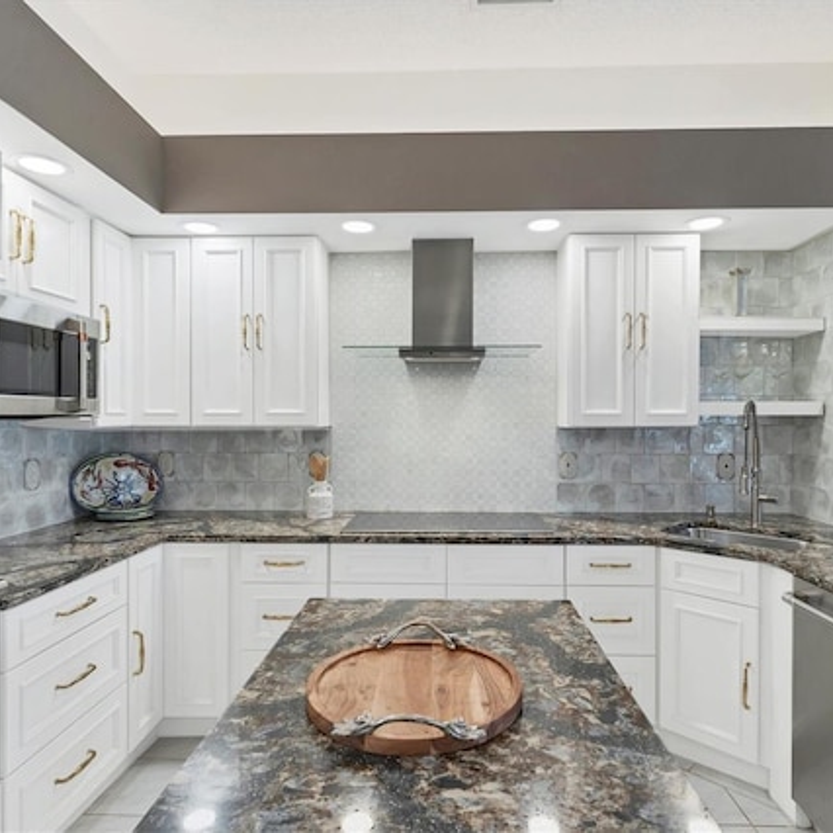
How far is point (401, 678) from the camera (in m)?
0.99
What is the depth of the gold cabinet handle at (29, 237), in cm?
214.8
